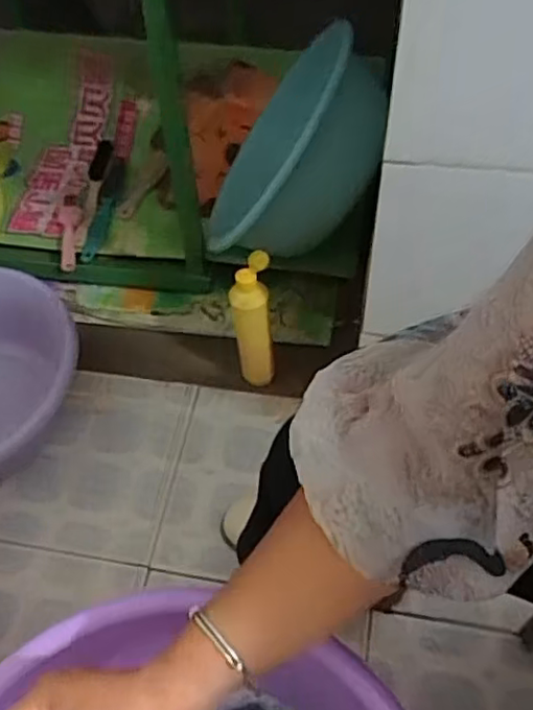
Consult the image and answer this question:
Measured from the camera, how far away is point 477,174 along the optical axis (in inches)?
25.69

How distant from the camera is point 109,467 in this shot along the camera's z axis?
996 millimetres

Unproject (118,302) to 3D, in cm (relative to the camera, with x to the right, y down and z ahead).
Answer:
(-24.8, -8.8, 113.9)

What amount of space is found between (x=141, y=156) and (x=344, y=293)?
1.521 feet

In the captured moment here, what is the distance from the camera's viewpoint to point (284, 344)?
1.079 m

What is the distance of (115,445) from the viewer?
1.016 metres

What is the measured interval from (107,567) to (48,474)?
172mm

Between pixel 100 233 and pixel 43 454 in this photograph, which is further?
pixel 100 233

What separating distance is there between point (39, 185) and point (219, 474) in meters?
0.667

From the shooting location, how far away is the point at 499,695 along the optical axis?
2.612 feet

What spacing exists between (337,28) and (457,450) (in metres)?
0.841

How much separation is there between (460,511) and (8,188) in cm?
111.2

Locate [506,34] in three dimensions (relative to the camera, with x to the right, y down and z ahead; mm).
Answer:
(194, -260, 571)

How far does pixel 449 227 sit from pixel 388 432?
353 mm

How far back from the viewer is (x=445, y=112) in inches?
23.44

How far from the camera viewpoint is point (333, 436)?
16.38 inches

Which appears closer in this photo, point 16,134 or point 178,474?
point 178,474

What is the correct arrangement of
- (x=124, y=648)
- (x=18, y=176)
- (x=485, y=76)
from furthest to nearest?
(x=18, y=176), (x=485, y=76), (x=124, y=648)

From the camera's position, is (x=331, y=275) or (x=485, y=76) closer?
(x=485, y=76)

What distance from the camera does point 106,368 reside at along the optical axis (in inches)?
43.31

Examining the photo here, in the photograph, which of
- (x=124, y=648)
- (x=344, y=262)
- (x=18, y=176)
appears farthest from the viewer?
(x=18, y=176)

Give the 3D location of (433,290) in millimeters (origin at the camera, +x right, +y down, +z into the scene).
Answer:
(179, -69, 750)

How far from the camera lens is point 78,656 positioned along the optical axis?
0.497 metres
